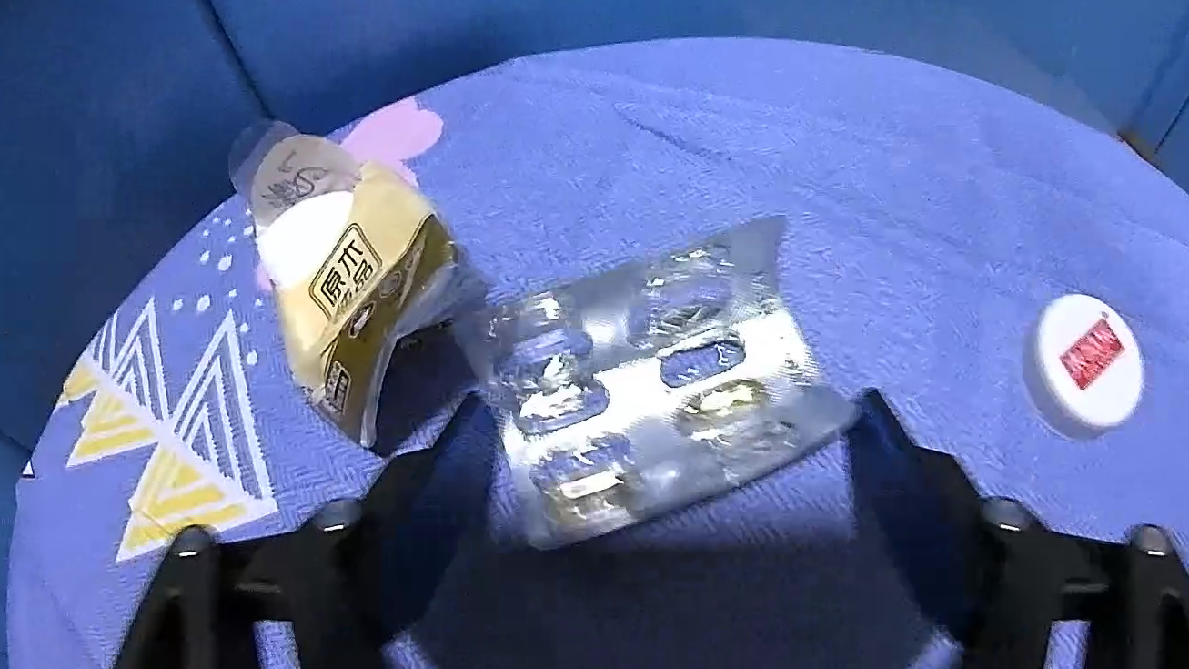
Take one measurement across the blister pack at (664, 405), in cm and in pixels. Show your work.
Physical span ~ 5.5 cm
Edges: (621, 264), (695, 502)
Span in the image = sqrt((695 - 621)**2 + (502 - 264)**2) = 249 px
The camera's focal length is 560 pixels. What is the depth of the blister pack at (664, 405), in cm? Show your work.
Distance from the camera = focal length * physical span / span in the image = 560 * 5.5 / 249 = 12.4 cm
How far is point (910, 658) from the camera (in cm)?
8.7
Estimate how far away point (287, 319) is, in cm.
11.5
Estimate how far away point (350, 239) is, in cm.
11.3
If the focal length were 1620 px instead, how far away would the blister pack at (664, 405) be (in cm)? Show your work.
Distance from the camera = focal length * physical span / span in the image = 1620 * 5.5 / 249 = 35.8 cm
